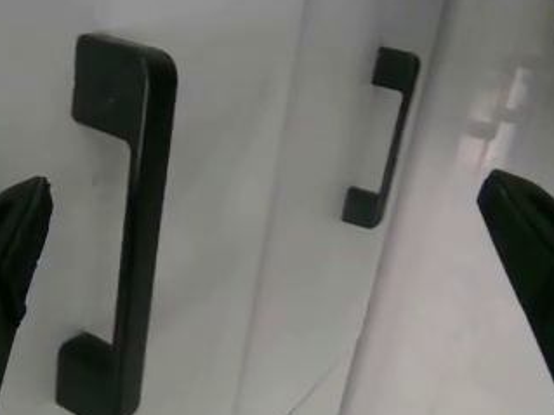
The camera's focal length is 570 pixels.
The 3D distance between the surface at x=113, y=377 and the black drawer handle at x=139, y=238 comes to 3.9 cm.
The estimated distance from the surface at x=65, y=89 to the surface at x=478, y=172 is 43.2 cm.
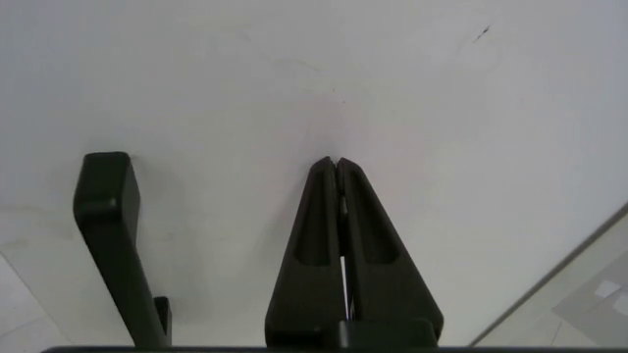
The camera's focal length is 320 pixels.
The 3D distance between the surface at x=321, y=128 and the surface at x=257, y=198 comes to 3.8 cm.
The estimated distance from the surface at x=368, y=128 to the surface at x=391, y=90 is 1.7 cm.
